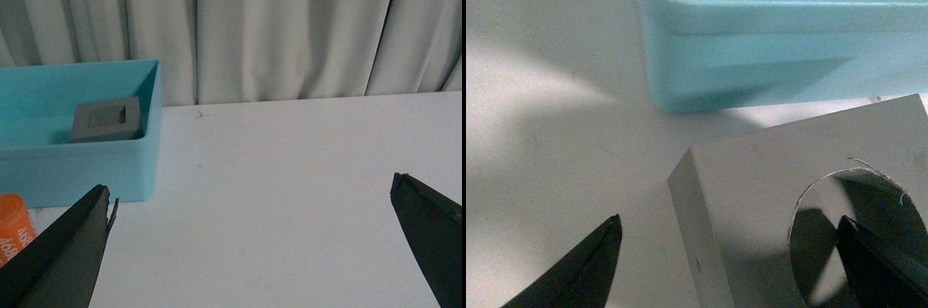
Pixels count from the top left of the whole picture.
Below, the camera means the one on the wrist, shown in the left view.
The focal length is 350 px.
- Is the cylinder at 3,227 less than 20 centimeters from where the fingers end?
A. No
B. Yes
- A. No
